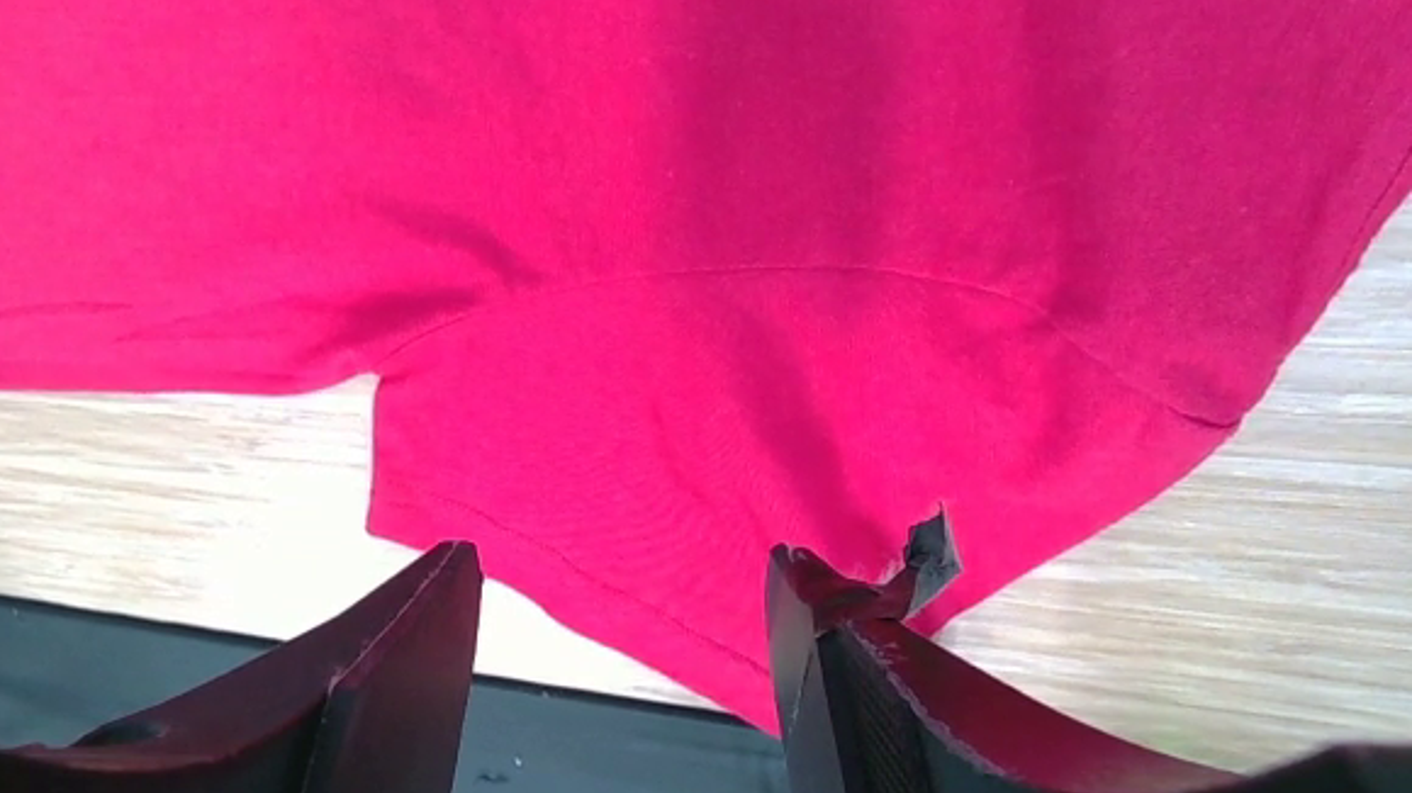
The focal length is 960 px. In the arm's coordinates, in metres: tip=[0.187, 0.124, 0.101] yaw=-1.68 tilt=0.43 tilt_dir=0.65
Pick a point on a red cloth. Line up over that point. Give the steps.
Red cloth: at (748, 205)
Spot straight below the gripper: (742, 325)
Gap right in the picture ~ 0.000 m
Gap up in the picture ~ 0.028 m
Picture right, in the arm's axes = (cos(yaw), sin(yaw)) = (cos(-1.68), sin(-1.68)) = (-0.109, -0.994)
Picture up, in the arm's axes = (-sin(yaw), cos(yaw)) = (0.994, -0.109)
Move = gap right * picture right + gap up * picture up = 0.000 * (-0.109, -0.994) + 0.028 * (0.994, -0.109) = (0.028, -0.003) m
New position = tip + move = (0.187, 0.124) + (0.028, -0.003) = (0.215, 0.121) m
Distance to move = sqrt(0.028**2 + (-0.003)**2) = 0.028 m
Lined up already (within 0.02 m)? 0.028 >= 0.02, so no
